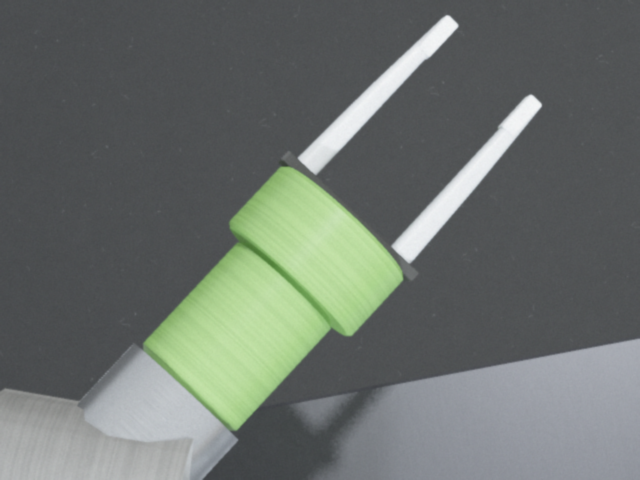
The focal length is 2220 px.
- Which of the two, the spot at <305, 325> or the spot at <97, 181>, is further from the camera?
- The spot at <97, 181>
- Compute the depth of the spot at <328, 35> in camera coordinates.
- Approximately 207.3 centimetres
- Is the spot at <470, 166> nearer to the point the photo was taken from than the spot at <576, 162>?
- Yes
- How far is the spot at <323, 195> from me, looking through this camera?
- Approximately 104.9 centimetres
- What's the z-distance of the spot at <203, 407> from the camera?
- Approximately 104.2 centimetres
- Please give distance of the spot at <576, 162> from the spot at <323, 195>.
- Approximately 102.3 centimetres
